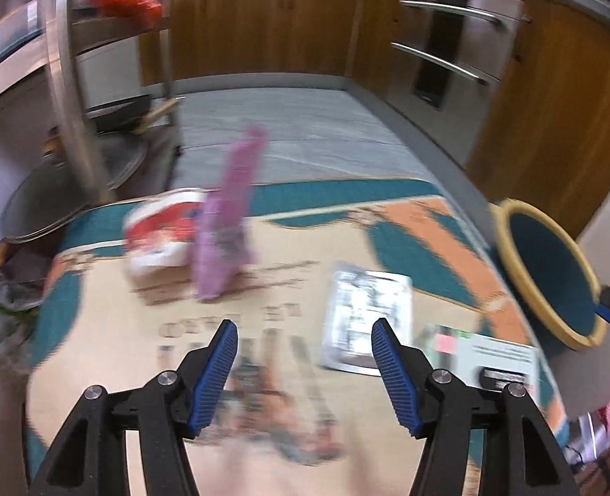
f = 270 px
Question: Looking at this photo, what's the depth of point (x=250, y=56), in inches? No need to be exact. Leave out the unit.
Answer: 47

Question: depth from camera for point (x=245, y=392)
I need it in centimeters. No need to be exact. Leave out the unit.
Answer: 16

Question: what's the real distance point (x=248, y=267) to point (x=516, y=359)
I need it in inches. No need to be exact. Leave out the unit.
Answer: 10

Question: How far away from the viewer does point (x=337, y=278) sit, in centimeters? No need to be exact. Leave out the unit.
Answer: 24

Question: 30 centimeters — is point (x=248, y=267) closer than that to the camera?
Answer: Yes.

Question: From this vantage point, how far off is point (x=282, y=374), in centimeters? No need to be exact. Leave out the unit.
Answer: 18

